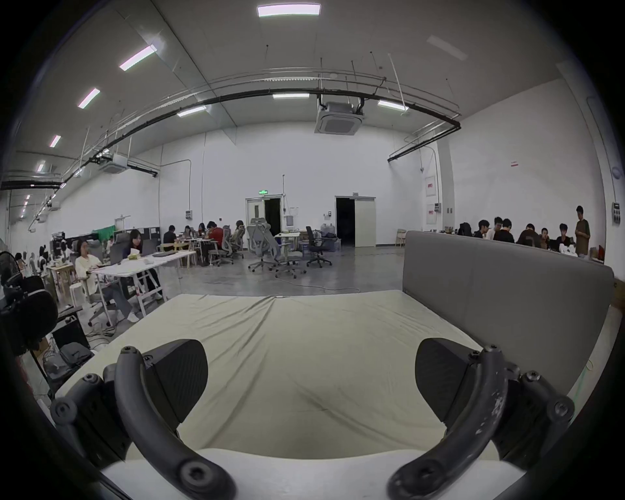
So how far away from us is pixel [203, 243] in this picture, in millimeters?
~4588 mm.
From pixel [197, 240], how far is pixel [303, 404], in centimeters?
~515.2 cm.
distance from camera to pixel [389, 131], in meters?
~6.611 m.
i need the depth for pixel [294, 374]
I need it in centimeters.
~62.7 cm.
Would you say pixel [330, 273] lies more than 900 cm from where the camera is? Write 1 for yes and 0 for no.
0
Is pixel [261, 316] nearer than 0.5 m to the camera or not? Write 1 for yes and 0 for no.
0
